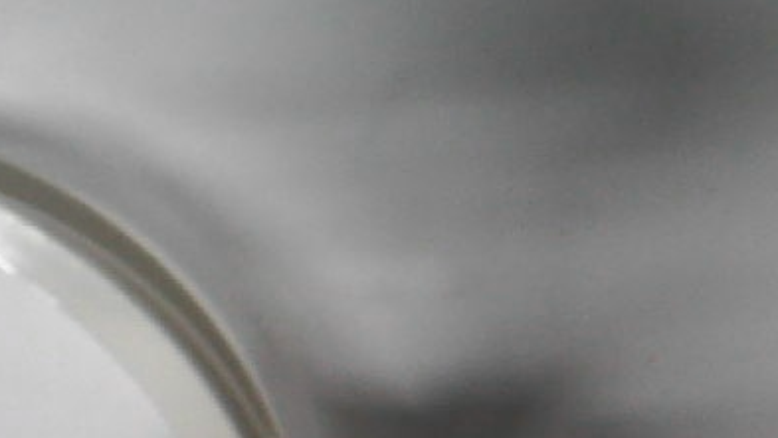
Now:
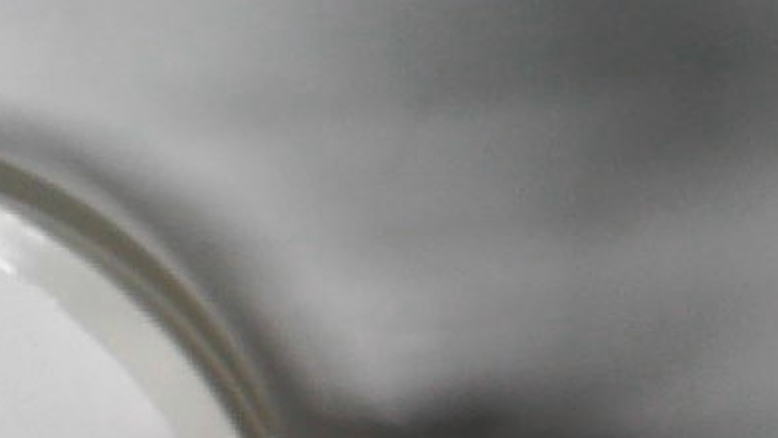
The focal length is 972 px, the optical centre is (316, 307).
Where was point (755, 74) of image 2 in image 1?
[729, 64]
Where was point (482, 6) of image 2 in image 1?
[466, 2]
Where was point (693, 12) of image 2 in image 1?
[670, 6]
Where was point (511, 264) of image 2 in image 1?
[498, 252]
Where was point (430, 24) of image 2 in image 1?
[416, 20]
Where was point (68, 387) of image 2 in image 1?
[66, 379]
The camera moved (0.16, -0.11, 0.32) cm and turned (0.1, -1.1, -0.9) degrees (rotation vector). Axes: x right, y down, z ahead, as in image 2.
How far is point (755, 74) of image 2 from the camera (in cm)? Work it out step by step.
In image 1: (729, 64)
Lens distortion: small
Without the rotation = (729, 64) rotated by (-0.1, 1.1, 0.9) degrees = (755, 70)
Disparity in y = 70 - 74 = -4 px, too small to triangulate
Depth ≈ 11.3 cm
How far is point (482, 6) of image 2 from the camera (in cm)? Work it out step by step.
In image 1: (466, 2)
Lens distortion: small
Without the rotation = (466, 2) rotated by (-0.1, 1.1, 0.9) degrees = (490, 5)
Disparity in x = 490 - 482 = 8 px, too small to triangulate
Depth ≈ 11.5 cm
